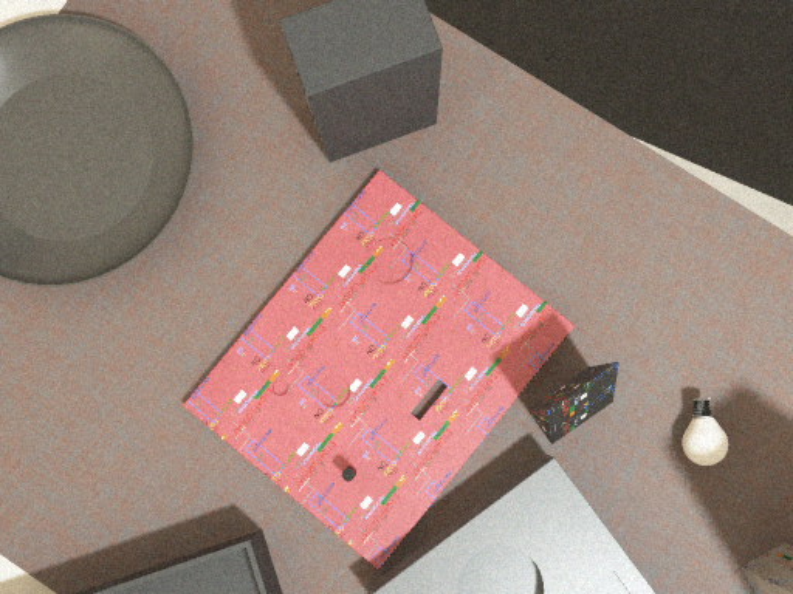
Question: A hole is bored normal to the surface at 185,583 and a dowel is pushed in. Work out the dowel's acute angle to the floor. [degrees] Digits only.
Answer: 90

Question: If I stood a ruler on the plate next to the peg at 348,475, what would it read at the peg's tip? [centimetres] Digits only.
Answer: 2.0

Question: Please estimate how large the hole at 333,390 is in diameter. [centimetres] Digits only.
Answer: 2.1

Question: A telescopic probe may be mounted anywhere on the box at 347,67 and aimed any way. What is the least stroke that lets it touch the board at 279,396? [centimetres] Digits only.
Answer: 1.7

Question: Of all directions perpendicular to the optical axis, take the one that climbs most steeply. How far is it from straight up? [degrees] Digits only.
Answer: 84

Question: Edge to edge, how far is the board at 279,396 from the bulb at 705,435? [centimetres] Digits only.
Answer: 8.4

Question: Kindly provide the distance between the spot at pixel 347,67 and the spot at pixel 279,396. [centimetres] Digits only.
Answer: 21.8

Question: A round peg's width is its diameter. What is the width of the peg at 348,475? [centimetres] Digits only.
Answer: 0.8

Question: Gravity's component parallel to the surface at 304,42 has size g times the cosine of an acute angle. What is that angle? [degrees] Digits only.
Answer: 90

